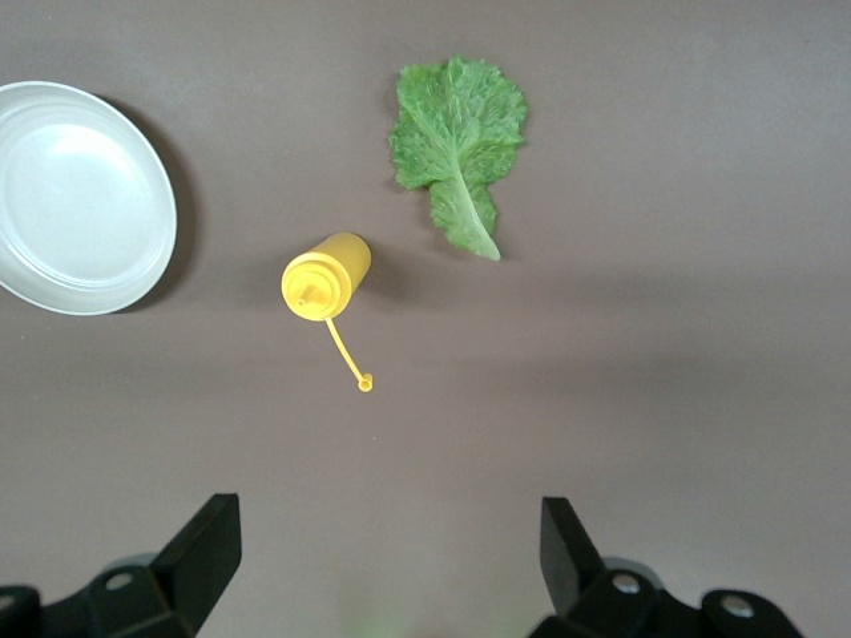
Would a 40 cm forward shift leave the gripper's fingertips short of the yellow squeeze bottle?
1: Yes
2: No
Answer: 2
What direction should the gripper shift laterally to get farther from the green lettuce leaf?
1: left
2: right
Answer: 1
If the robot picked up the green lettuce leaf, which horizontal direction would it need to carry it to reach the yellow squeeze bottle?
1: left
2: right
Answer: 1
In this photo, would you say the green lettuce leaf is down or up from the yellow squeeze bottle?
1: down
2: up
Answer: 2
